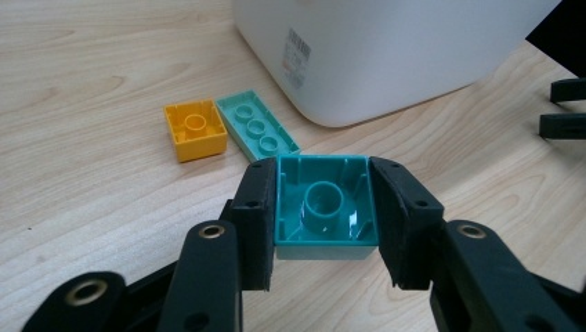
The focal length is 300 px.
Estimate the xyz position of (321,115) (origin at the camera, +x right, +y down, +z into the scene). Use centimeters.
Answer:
(2.0, -3.7, 21.7)

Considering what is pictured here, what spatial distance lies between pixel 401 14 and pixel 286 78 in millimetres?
91

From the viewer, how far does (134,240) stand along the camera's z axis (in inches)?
6.32

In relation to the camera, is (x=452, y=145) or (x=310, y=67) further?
(x=452, y=145)

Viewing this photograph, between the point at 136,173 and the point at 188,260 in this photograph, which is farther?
the point at 136,173

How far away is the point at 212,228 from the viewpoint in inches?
2.82

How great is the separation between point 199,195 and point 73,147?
83 millimetres

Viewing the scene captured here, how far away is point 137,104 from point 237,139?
0.251 feet

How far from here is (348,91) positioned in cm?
19.5

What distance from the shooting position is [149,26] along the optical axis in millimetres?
259

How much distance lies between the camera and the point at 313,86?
200 mm

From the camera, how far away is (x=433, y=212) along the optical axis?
0.072 m

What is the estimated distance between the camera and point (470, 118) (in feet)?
0.956

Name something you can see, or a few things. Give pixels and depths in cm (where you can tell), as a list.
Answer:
- teal brick (325, 208)
- mint plate (256, 125): 21.3 cm
- orange brick (195, 127): 19.3 cm

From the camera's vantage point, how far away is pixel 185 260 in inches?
2.40

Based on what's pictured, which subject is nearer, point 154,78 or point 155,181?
point 155,181

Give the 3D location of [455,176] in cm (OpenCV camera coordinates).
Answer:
(13.1, 0.8, 24.2)

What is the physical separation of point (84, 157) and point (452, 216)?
250mm
